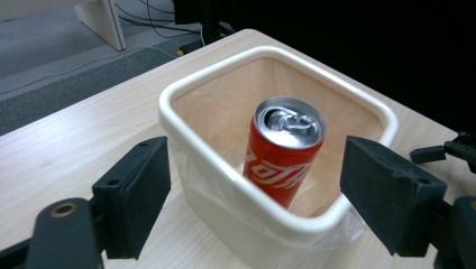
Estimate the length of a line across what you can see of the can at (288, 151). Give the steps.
True size ≈ 5.2 cm
Endpoints: (250, 131), (311, 163)
Size in pixels = √((311 - 250)² + (163 - 131)²) = 69 px
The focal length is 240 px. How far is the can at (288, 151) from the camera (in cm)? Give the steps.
Depth = focal length · true size / size in pixels = 240 · 5.2 / 69 = 18.1 cm
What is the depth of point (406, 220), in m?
0.067
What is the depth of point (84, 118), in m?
0.367
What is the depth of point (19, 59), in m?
1.466
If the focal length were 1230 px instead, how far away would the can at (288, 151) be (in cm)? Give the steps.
Depth = focal length · true size / size in pixels = 1230 · 5.2 / 69 = 92.7 cm
